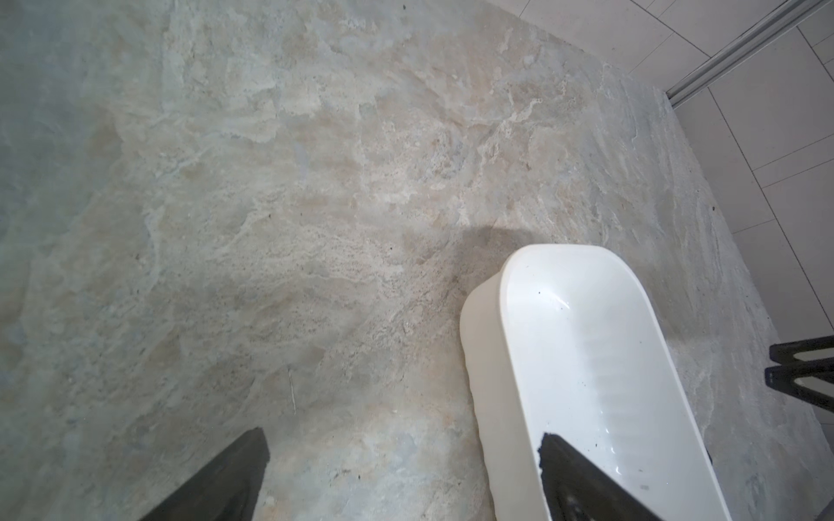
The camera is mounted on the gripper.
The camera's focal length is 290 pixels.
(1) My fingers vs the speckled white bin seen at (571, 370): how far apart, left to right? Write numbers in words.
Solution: Right: fifteen centimetres.
